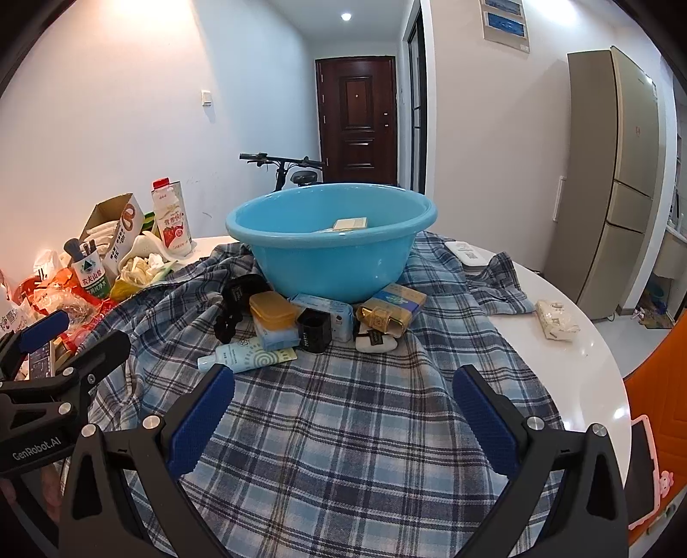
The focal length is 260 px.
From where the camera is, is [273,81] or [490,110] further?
[273,81]

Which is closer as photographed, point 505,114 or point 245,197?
point 505,114

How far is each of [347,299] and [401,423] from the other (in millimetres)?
167

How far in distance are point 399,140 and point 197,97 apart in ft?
10.014

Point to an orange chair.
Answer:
(657, 408)

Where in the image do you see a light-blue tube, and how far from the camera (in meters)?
[247,356], 0.264 meters

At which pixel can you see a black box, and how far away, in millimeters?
(314, 331), 269 millimeters

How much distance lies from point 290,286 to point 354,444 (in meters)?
0.202

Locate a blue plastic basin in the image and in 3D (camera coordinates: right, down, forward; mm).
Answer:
(331, 258), at (-13, -33, 277)

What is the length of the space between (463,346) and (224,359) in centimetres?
26.9

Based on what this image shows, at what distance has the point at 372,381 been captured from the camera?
255mm

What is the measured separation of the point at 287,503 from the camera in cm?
15.1

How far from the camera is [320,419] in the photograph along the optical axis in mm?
220

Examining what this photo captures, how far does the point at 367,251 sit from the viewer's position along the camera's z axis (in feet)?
0.920

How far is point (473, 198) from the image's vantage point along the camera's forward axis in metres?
1.406

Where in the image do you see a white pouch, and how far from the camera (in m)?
(376, 342), 0.273 m

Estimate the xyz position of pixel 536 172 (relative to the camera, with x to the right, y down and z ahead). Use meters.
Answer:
(1.214, -0.736, 1.205)

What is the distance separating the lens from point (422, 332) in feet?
0.988

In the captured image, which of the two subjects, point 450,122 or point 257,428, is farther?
point 450,122

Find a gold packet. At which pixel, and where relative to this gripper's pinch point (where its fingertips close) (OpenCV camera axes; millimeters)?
(380, 320), offset (37, -5, 141)

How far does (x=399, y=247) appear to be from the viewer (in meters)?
0.305

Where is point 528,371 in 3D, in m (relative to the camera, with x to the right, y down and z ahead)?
(0.210, 0.093, 0.236)

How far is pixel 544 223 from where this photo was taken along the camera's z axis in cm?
137.7
